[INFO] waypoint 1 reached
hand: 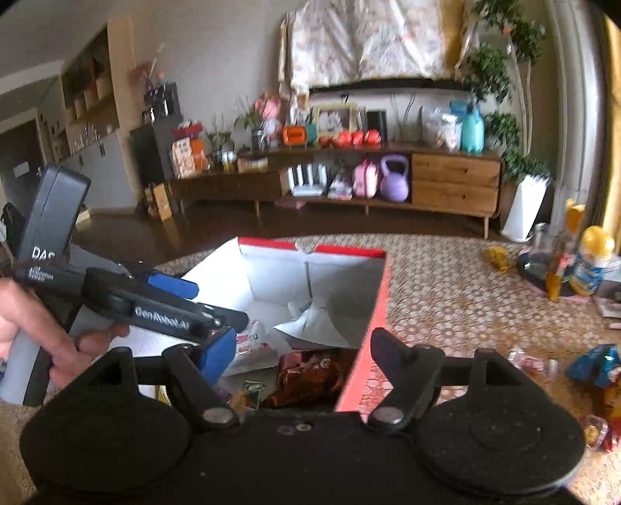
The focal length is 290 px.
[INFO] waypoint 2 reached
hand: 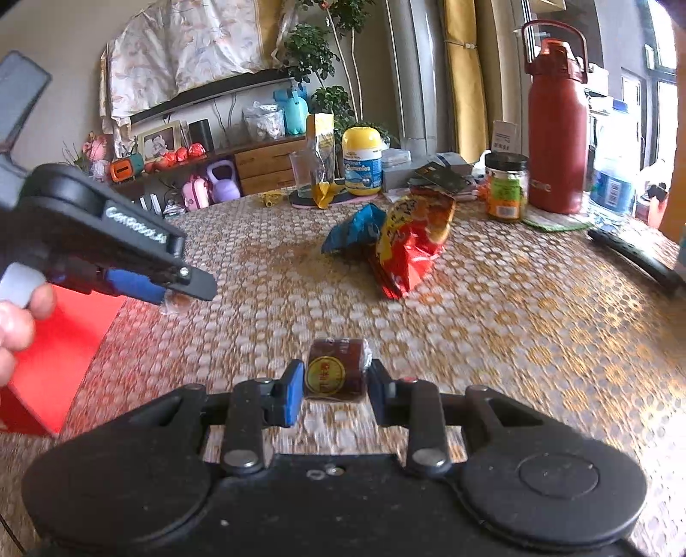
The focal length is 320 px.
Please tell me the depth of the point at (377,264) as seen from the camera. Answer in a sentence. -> I'd estimate 0.31 meters.
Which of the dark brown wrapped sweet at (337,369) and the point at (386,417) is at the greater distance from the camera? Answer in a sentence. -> The farther one is the dark brown wrapped sweet at (337,369).
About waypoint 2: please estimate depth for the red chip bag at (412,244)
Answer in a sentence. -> It's about 0.27 meters away.
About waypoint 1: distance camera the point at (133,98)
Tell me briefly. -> Approximately 2.24 meters.
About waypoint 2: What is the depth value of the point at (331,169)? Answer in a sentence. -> The point at (331,169) sits about 0.49 meters away.
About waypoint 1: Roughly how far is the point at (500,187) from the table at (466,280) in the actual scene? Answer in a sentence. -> I get 1.22 meters.
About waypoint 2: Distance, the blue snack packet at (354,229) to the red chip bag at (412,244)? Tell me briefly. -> Roughly 0.07 meters.
